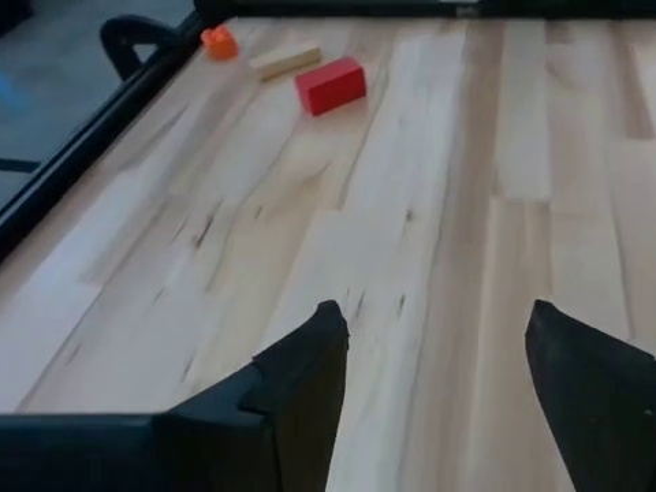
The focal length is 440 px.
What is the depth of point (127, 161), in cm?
40.1
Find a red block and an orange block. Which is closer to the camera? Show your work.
Red block: pixel (331, 86), depth: about 41.0 cm
Orange block: pixel (219, 41), depth: about 49.7 cm
Depths: 41.0 < 49.7
Answer: red block
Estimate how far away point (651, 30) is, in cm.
47.3
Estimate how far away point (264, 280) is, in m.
0.304
